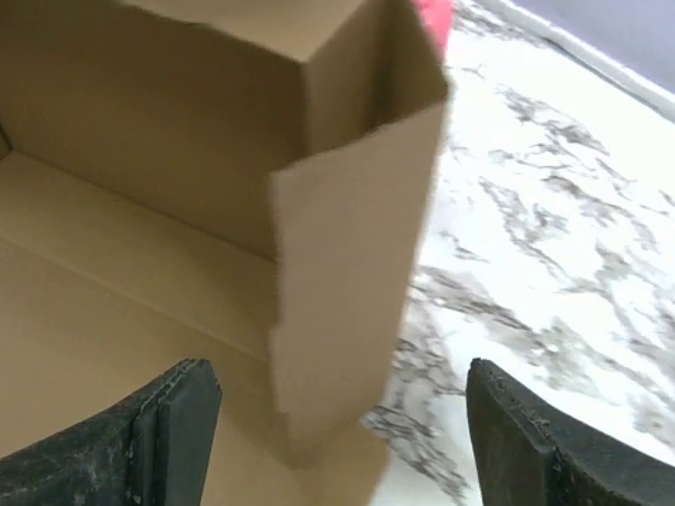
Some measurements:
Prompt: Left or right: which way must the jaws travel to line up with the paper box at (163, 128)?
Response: left

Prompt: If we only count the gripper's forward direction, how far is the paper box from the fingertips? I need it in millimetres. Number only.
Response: 146

